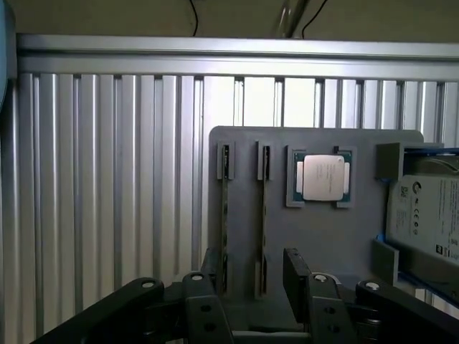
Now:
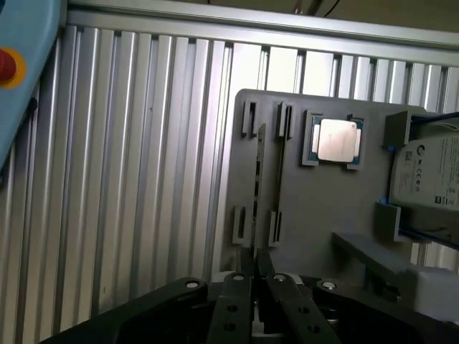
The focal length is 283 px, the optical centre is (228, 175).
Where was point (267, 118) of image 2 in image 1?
[245, 157]
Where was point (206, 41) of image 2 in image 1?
[174, 77]
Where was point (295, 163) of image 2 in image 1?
[279, 204]
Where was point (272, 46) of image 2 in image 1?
[246, 76]
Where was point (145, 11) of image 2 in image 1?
[105, 49]
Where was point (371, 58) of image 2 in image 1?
[358, 79]
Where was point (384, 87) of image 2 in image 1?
[374, 109]
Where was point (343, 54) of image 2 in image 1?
[325, 78]
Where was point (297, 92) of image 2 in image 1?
[278, 122]
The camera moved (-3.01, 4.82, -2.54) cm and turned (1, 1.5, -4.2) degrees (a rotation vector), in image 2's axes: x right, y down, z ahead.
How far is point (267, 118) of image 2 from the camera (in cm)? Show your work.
Same point in image 1: (245, 157)
Lens distortion: small
Corrected for the turn = (245, 157) rotated by (-1, -1.5, 4.2) degrees = (239, 163)
Shift in y = 163 - 118 = 45 px
Pixels from centre = 163 - 175 = -12 px
Depth = (focal length * move down - pixels from centre * move ahead) / shift = (283 * 4.82 - (-12) * (-2.54)) / 45 = (1364.06 - 30.48) / 45 = 1333.58 / 45 = 29.6 cm
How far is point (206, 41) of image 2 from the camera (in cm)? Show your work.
Same point in image 1: (174, 77)
Lens distortion: small
Corrected for the turn = (174, 77) rotated by (-1, -1.5, 4.2) degrees = (174, 78)
Shift in y = 78 - 41 = 37 px
Pixels from centre = 78 - 175 = -97 px
Depth = (focal length * move down - pixels from centre * move ahead) / shift = (283 * 4.82 - (-97) * (-2.54)) / 37 = (1364.06 - 246.38) / 37 = 1117.68 / 37 = 30.2 cm
